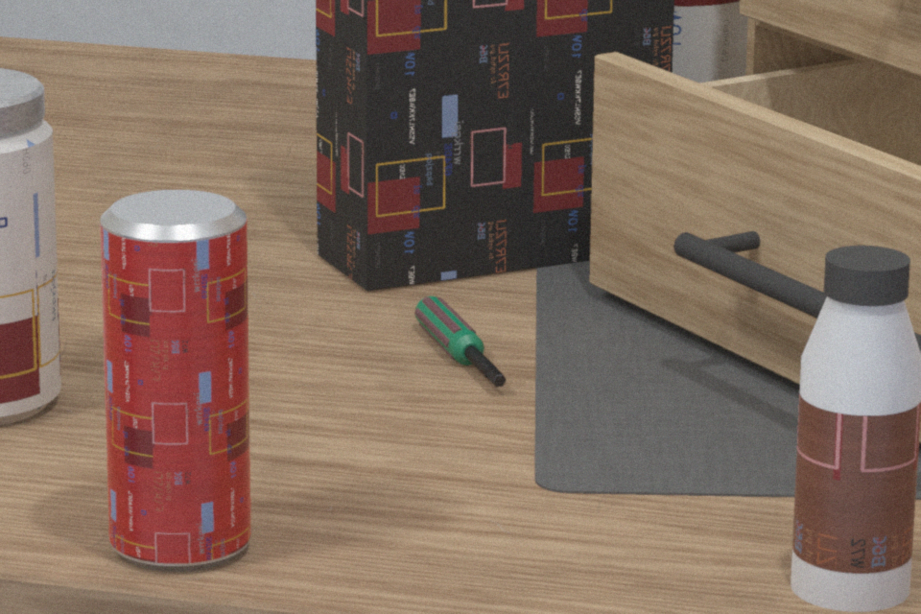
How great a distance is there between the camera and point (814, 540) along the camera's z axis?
113.7 centimetres

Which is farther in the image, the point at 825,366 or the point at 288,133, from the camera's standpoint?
the point at 288,133

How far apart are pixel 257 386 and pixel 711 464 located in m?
0.209

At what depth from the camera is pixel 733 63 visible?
1.578 metres

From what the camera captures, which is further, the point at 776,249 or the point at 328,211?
the point at 328,211

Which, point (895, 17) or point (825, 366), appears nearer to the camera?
point (825, 366)

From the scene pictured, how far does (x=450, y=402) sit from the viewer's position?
1.339 metres

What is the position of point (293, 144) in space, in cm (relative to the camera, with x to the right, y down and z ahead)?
(-9.1, -8.8, 171.6)

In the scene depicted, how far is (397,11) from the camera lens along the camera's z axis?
1437 millimetres

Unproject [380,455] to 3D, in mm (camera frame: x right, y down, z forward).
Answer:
(-33, 60, 1280)

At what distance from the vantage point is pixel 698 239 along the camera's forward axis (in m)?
1.332

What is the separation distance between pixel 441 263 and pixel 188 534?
356mm

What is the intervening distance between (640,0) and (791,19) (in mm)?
86

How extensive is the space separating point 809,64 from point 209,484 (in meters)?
0.470

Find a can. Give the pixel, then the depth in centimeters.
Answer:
[177,378], 113.8 centimeters

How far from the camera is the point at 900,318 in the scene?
1115mm

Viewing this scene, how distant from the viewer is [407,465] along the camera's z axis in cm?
127.0

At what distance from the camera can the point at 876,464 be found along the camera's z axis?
1.120m
